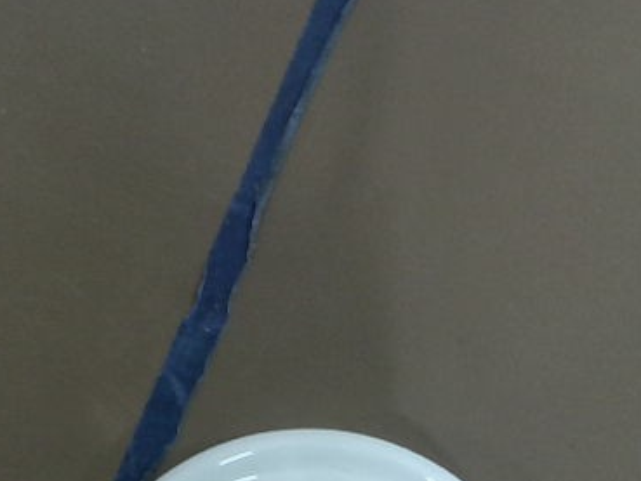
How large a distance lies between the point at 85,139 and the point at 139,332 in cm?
4.6

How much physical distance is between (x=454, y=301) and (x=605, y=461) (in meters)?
0.05

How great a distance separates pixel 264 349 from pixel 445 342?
42 millimetres

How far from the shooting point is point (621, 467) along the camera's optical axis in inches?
7.43

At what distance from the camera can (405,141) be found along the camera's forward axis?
0.623ft

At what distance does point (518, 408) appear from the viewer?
188 millimetres

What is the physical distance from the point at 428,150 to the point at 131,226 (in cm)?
7.1

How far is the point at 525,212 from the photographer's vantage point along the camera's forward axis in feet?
0.63

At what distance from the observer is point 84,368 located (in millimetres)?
181

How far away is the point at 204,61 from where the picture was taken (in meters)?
0.19

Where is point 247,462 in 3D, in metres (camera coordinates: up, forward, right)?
(-0.048, 0.172, -0.016)

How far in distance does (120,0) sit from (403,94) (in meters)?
0.07

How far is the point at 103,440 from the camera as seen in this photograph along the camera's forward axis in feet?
0.59

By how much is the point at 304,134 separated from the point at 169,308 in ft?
0.17

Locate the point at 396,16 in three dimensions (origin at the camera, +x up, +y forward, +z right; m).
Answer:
(0.052, 0.191, 0.017)

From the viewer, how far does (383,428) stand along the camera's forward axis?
0.608 feet

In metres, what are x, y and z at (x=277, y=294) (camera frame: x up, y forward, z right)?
(-0.012, 0.185, -0.010)

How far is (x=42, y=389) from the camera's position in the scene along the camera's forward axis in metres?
0.18
